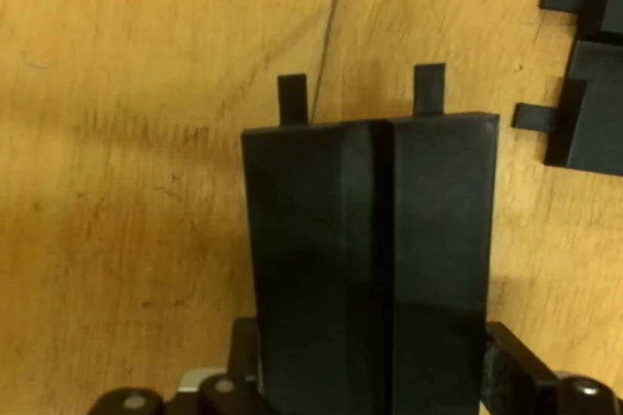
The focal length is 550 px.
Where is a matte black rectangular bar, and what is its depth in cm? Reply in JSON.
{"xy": [444, 143], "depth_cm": 13.8}
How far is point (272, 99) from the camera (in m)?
0.174
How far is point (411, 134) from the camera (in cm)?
13.8
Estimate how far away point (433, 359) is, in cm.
15.8
